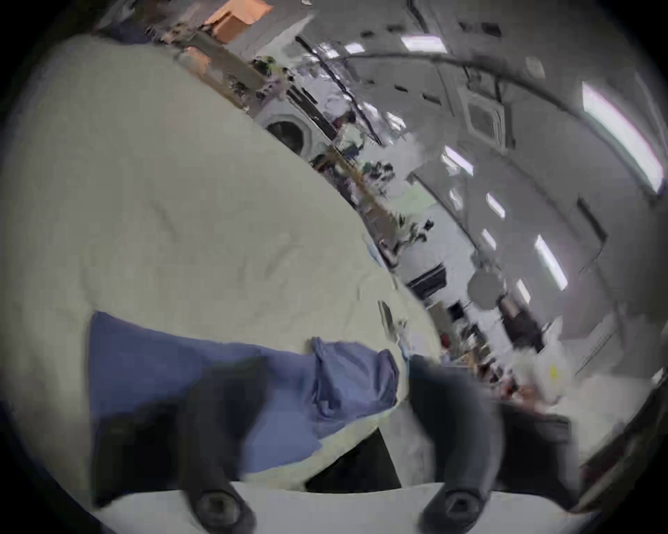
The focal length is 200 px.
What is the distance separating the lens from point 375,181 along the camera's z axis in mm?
4384

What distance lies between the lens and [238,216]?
30.1 cm

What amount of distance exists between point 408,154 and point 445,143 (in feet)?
5.682

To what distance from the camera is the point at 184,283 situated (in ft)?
0.559

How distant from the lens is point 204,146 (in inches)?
11.71

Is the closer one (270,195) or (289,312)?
(289,312)

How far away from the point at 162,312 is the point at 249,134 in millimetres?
670

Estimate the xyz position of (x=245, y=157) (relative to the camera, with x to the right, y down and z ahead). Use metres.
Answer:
(-0.230, -0.287, 0.432)

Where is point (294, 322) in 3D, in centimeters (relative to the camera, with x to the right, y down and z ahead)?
(-6.1, 8.5, 29.5)

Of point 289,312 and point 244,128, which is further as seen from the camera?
point 244,128

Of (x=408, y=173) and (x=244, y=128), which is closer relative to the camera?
(x=244, y=128)

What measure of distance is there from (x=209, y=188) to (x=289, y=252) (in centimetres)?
19.1

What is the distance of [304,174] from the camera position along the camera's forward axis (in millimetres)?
826

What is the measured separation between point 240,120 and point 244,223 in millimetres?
576

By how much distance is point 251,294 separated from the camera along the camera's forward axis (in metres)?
0.249

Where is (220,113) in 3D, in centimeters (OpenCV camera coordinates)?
(-36.5, -49.6, 44.1)

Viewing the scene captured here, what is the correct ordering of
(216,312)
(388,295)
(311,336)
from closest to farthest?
(216,312), (311,336), (388,295)

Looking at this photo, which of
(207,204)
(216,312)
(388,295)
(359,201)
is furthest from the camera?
(359,201)

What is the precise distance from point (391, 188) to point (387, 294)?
6999mm

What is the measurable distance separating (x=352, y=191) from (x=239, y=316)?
474.5cm

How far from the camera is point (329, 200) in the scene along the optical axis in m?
0.923

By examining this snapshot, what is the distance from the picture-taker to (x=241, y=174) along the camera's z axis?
0.375 metres

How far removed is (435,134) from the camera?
5496 millimetres
